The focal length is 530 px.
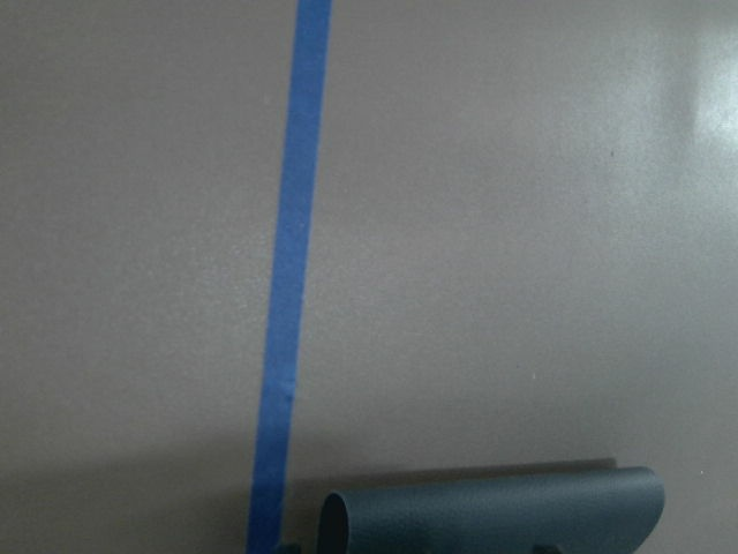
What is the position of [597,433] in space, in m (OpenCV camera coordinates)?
(0.108, 0.075, 0.252)

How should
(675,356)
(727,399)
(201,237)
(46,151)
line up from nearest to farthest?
1. (46,151)
2. (201,237)
3. (675,356)
4. (727,399)

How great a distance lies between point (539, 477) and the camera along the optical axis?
8.22 inches

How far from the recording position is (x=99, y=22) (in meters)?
0.119

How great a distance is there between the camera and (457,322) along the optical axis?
192 millimetres

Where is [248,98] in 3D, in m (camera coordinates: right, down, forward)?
(-0.032, -0.047, 0.141)

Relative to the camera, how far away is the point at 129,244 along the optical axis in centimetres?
12.8

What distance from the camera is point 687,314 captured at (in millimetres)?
290

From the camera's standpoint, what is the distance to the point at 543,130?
0.688ft

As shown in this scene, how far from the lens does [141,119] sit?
127 mm

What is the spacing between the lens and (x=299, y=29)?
0.147 metres

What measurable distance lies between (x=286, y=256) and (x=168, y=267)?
0.107 feet

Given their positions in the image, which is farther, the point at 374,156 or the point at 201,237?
the point at 374,156

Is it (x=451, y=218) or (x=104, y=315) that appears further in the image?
(x=451, y=218)

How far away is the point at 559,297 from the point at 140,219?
0.168m

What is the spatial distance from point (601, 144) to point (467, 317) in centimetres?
10.4

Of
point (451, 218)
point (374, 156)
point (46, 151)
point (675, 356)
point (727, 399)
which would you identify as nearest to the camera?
point (46, 151)

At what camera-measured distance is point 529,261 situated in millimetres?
212

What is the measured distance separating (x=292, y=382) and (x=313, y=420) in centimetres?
1.5

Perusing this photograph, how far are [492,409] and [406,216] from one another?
86 millimetres

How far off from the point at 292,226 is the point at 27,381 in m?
0.074

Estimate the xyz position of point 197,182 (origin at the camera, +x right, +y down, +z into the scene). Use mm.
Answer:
(-44, -24, 136)
